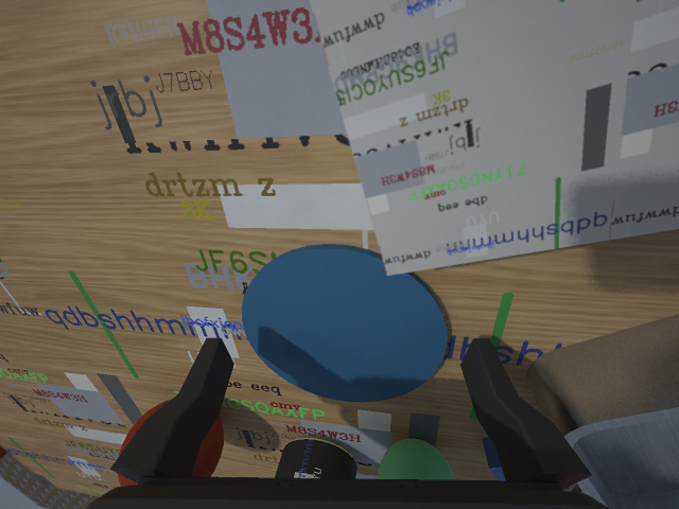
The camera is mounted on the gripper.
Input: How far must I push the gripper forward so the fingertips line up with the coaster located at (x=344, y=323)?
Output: Around 1.0 cm to go.
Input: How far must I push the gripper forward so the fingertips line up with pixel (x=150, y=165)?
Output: Around 3.9 cm to go.
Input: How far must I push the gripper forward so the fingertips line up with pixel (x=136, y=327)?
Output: Around 2.9 cm to go.
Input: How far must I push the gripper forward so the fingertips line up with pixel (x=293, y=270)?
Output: Around 1.9 cm to go.
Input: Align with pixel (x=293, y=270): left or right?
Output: Left, I think.
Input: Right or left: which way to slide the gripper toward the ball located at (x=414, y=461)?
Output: Pretty sure it's right.
